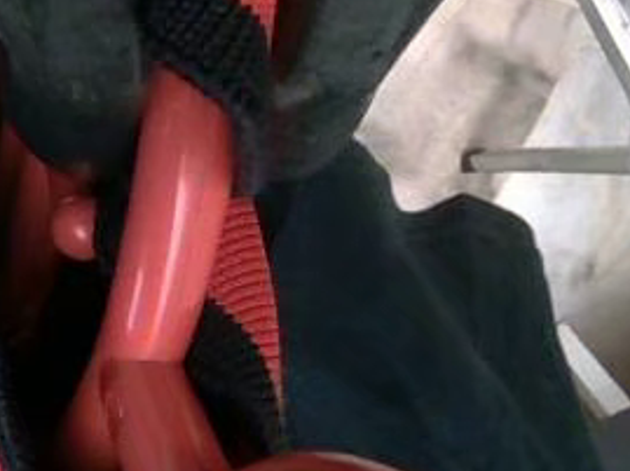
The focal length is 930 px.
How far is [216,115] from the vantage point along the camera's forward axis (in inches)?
2.60

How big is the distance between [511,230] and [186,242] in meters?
0.43

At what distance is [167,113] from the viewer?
0.07m

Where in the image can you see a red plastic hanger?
(158, 282)

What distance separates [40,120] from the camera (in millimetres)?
73

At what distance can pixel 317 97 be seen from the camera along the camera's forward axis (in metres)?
0.07

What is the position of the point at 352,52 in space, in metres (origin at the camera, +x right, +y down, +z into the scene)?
(0.002, -0.013, 0.069)

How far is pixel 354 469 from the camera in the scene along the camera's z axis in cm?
6.6

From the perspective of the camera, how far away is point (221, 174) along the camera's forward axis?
6.9cm

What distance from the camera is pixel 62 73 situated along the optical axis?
0.06 metres

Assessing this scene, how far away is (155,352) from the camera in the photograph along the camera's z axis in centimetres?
7.5

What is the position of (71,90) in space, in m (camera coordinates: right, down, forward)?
(-0.018, -0.011, 0.066)

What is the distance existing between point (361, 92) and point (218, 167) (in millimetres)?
14
